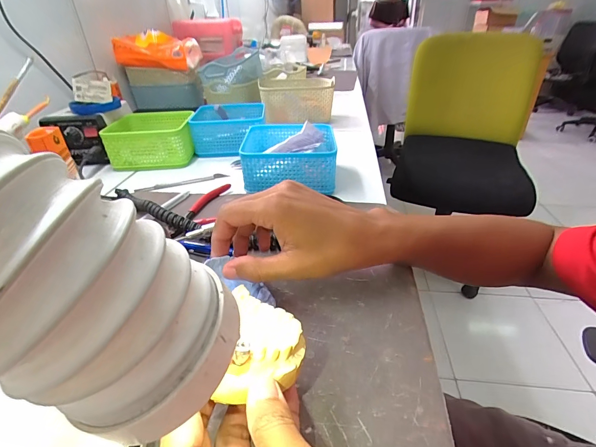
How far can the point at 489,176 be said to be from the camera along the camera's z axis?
116.9cm

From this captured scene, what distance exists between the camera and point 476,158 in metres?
1.298

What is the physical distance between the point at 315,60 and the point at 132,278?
5.847 feet

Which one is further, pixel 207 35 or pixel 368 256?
pixel 207 35

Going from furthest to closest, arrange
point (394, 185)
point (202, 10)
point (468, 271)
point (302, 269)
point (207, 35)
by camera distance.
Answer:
1. point (394, 185)
2. point (202, 10)
3. point (207, 35)
4. point (468, 271)
5. point (302, 269)

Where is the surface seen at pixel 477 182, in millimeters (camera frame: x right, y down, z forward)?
(652, -149, 1179)

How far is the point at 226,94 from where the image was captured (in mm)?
727

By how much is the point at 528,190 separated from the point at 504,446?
3.141ft

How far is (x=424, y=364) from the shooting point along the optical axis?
0.745 feet

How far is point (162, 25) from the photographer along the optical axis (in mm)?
957

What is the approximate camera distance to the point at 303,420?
19.6 cm

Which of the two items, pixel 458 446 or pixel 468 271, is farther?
pixel 458 446

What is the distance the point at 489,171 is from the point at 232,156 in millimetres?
1038

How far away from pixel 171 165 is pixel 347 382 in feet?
1.474

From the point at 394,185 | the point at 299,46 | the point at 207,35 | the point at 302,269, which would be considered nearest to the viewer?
the point at 302,269

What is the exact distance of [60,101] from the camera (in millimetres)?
599

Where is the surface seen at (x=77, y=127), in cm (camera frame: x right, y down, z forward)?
(-35.2, -15.4, 51.8)

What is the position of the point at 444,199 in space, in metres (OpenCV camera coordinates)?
(0.519, -0.086, 1.153)

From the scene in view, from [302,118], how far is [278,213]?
544mm

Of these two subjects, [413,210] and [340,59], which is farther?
[340,59]

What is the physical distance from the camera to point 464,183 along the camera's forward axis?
3.923 ft

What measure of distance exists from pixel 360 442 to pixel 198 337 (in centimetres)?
14.2

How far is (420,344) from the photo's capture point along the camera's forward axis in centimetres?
24.2
